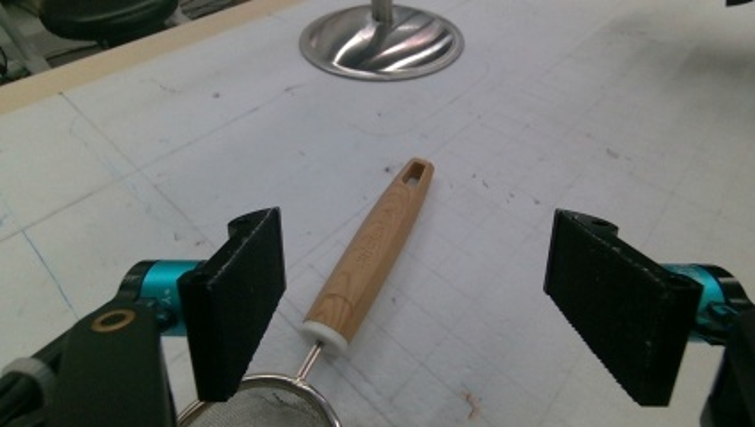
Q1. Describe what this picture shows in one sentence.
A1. A wooden-handled mesh strainer lies on a marked-up white table between two black gripper jaws, with a round shiny metal base behind it.

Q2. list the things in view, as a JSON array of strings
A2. ["mesh strainer", "round metal base with pole", "white table surface", "black gripper jaws", "dark seat in the background"]

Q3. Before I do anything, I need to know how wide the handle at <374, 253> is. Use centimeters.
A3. About 2.2 cm.

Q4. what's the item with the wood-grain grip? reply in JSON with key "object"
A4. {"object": "mesh strainer"}

